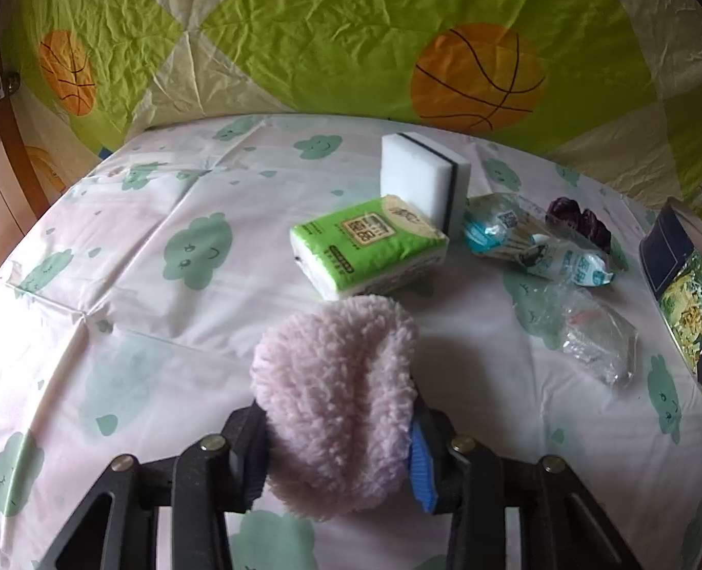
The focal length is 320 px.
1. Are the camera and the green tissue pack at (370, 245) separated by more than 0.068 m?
Yes.
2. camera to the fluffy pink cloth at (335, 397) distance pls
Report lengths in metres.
About 0.087 m.
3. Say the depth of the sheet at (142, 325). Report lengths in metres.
About 0.138 m.
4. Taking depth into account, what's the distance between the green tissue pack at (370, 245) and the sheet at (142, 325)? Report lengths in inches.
About 4.9 in.
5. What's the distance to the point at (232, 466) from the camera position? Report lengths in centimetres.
About 6.6 cm.
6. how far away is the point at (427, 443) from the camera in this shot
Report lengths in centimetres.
About 7.6 cm.
